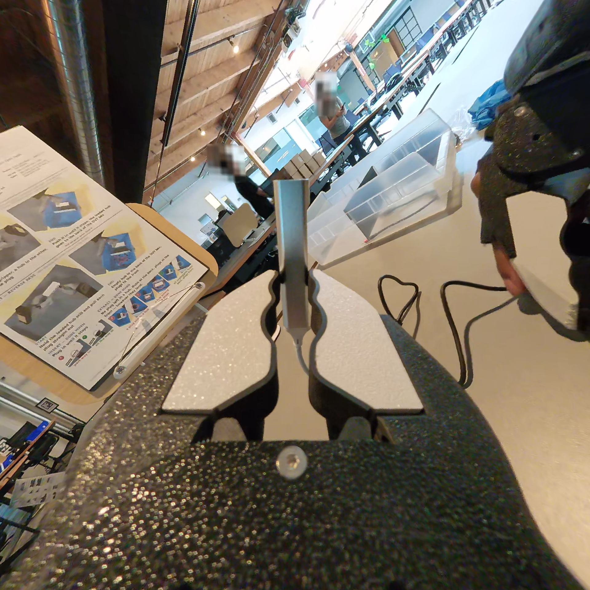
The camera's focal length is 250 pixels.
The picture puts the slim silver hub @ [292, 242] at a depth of 5.1 in.
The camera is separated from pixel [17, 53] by 94.2 in.
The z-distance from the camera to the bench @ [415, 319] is 10.4 in.
